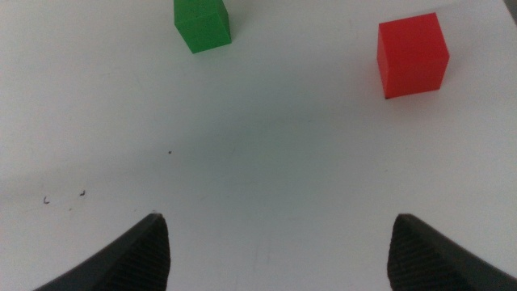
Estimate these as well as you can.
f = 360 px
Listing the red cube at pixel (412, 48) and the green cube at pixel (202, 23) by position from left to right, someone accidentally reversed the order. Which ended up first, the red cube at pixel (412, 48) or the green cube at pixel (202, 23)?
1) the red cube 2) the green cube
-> 1) the red cube
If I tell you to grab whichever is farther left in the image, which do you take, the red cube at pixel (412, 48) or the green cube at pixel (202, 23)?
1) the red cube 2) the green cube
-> 2) the green cube
